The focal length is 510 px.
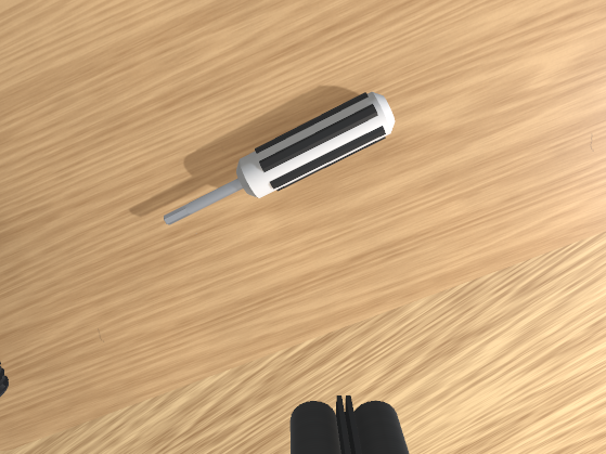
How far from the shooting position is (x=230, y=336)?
0.221 m

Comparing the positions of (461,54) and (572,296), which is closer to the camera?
(461,54)

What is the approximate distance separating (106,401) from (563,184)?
0.216m

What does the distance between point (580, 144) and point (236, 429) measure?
0.190 meters

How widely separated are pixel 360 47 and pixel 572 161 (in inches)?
3.67

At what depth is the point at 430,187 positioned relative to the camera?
20.2 centimetres

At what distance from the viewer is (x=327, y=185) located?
0.660 ft

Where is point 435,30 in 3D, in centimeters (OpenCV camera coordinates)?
(4.7, -7.0, 18.5)

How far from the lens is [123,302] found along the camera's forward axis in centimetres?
21.5

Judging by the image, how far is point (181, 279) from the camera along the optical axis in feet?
0.697

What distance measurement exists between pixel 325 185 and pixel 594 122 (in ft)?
0.339

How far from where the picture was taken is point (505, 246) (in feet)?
0.690

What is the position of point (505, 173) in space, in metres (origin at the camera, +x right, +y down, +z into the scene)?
(0.079, -0.021, 0.201)

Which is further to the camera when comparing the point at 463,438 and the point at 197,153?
the point at 463,438

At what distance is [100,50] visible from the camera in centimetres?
18.4

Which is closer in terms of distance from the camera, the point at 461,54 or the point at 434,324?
the point at 461,54

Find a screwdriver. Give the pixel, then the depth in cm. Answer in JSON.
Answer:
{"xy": [304, 151], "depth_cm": 18.0}

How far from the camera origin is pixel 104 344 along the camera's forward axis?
8.71 inches
